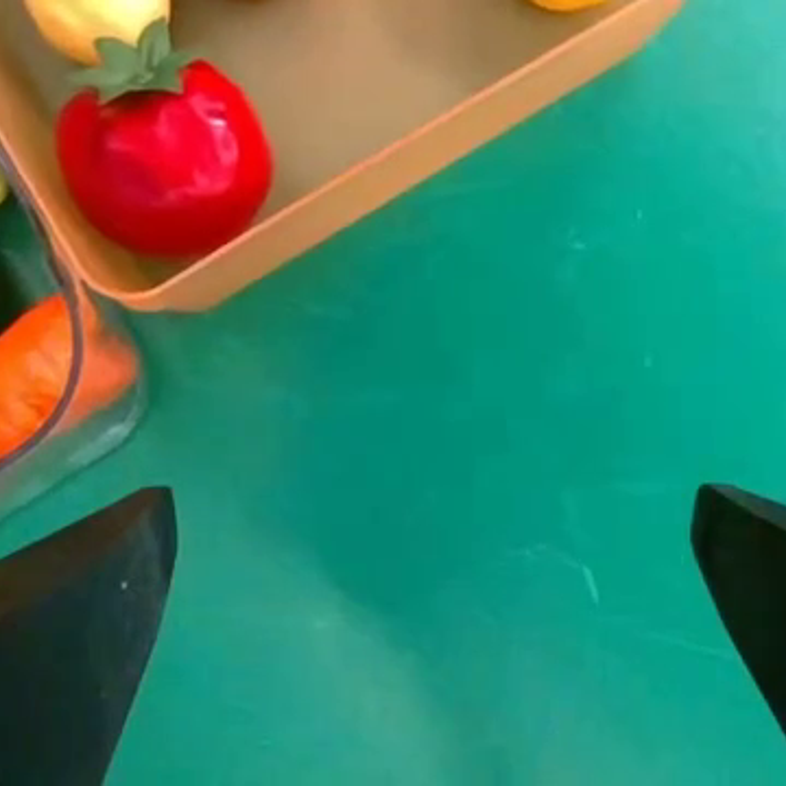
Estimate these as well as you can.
Getting the TCP in line with the green calyx seen at x=140, y=66 takes 90 millimeters to the left and 75 millimeters up.
